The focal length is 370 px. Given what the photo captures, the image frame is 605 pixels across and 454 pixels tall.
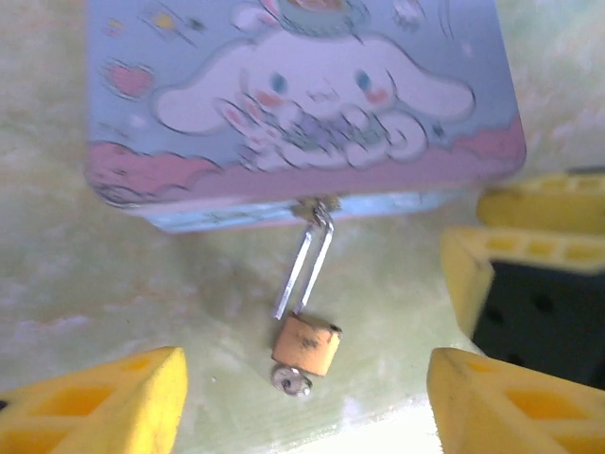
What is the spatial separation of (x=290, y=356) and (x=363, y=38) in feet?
0.497

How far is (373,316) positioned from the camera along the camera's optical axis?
210mm

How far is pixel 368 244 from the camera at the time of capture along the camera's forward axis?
217mm

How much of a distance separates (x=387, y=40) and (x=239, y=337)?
0.160 metres

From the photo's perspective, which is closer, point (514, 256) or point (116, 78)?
point (514, 256)

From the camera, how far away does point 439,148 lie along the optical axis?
0.150 meters

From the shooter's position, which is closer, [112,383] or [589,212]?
[112,383]

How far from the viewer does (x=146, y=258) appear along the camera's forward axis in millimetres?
200

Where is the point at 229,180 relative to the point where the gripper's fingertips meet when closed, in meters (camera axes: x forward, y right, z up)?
(0.042, -0.028, 0.047)

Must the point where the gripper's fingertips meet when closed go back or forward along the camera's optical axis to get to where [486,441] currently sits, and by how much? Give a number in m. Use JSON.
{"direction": "back", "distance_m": 0.028}

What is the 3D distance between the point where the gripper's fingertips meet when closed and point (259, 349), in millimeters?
113

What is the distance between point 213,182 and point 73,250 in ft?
0.366

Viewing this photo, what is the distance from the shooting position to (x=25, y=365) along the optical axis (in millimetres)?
184

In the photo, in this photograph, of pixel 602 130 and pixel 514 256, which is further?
pixel 602 130

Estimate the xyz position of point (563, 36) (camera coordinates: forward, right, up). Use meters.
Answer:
(0.261, 0.185, 0.135)

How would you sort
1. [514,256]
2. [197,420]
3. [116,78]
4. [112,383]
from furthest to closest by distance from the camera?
1. [197,420]
2. [116,78]
3. [514,256]
4. [112,383]

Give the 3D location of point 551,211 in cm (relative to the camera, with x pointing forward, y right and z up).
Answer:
(15.0, 10.2, 0.6)

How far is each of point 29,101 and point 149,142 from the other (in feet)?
0.417

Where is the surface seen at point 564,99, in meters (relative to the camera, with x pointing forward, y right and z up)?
(0.252, 0.180, 0.087)

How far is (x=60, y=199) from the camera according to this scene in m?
0.200

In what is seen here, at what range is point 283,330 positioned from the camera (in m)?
0.188

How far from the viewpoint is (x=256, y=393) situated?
0.195m

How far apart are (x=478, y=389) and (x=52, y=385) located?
3.20 inches

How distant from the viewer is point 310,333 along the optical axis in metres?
0.187

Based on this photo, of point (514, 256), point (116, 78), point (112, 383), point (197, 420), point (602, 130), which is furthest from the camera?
point (602, 130)

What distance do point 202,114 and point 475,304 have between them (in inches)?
4.72

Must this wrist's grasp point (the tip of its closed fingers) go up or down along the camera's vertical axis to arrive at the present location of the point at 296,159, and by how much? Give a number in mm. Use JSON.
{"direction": "up", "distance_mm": 55}
